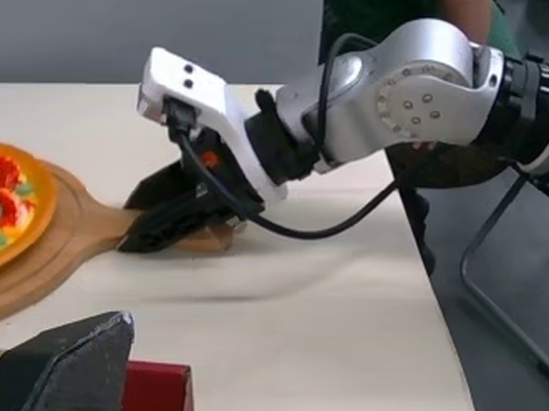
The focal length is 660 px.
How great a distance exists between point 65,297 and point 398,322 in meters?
0.213

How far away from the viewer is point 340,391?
0.372 meters

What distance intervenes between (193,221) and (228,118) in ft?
0.252

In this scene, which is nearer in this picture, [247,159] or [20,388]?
[20,388]

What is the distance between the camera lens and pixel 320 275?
45.4 cm

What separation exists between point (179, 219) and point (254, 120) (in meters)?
0.079

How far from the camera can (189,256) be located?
46.5cm

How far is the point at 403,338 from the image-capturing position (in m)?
0.407

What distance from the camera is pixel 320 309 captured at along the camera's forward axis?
42.7cm

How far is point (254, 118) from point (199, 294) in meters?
0.118

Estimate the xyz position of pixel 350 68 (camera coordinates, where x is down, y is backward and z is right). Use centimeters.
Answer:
(-7.9, -39.2, 4.5)

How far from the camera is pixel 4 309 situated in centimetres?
40.5

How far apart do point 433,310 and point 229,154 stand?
0.165 meters

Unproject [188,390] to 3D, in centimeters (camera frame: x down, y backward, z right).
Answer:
(8.5, -30.3, -3.9)

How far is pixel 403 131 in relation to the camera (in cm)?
39.1

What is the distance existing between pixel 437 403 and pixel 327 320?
0.088 meters

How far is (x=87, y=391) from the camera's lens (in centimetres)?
8.1

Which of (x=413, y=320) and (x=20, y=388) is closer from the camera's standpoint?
(x=20, y=388)

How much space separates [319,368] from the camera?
1.266 feet

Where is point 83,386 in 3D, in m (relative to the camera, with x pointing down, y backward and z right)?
(0.022, -0.080, -0.023)
